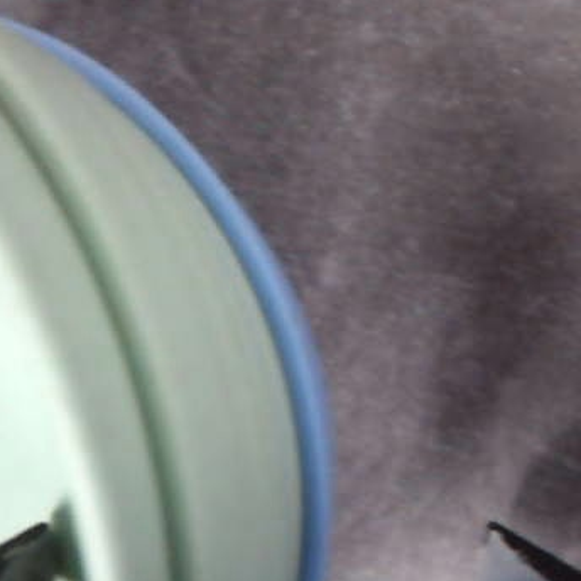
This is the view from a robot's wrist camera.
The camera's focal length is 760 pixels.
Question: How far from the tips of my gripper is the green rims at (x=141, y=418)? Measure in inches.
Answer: ~2.7 inches.

